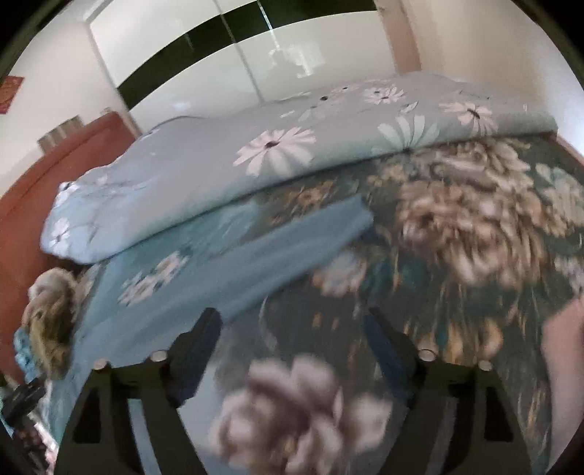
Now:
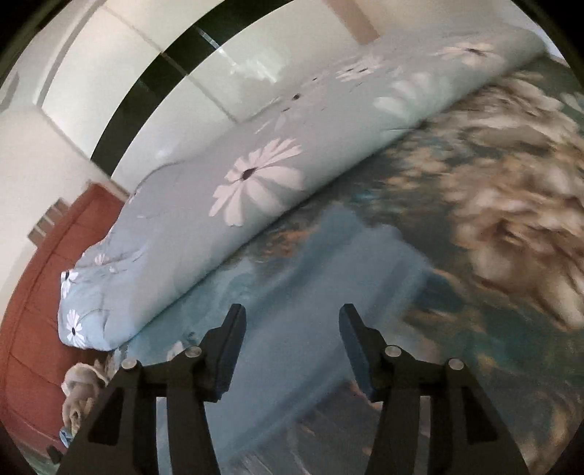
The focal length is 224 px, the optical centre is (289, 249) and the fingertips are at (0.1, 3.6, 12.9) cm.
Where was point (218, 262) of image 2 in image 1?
[227, 201]
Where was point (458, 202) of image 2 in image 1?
[405, 199]
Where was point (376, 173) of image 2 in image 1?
[361, 170]
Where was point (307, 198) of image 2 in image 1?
[310, 173]
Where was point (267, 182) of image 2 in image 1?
[286, 154]
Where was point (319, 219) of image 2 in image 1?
[314, 188]
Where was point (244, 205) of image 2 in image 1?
[263, 164]
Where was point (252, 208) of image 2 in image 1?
[268, 169]
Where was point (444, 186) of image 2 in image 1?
[400, 189]
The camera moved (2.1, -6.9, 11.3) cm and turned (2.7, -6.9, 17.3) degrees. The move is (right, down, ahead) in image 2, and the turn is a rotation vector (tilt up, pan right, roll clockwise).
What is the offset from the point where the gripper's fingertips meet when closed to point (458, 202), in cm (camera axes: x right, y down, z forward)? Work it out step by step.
In image 1: (405, 199)
Lens distortion: too large to triangulate
Depth by eye ~ 15.7 cm
Right of the camera ~ 15.3 cm
Down from the camera ~ -4.3 cm
Offset = (right, down, depth) - fingertips = (15.3, -4.3, 15.7) - (0.1, 3.6, 12.9) = (15.2, -7.9, 2.8) cm
Is that point where the fingertips would close? no
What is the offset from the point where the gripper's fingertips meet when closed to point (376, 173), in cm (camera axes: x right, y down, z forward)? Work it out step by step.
In image 1: (361, 170)
Lens distortion: too large to triangulate
Depth by eye ~ 25.1 cm
Right of the camera ~ 10.7 cm
Down from the camera ~ -9.5 cm
Offset = (right, down, depth) - fingertips = (10.7, -9.5, 25.1) - (0.1, 3.6, 12.9) = (10.6, -13.1, 12.2) cm
Is that point where the fingertips would close? no
